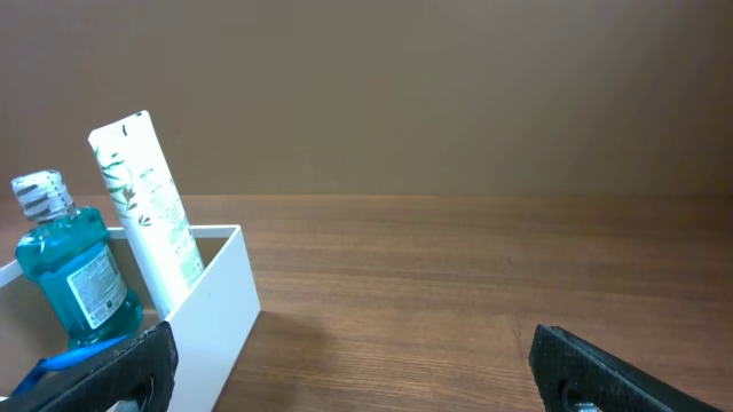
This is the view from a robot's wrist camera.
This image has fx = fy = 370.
gripper advance to level with the blue mouthwash bottle: 17.5 centimeters
the blue mouthwash bottle left-right relation to gripper: Left
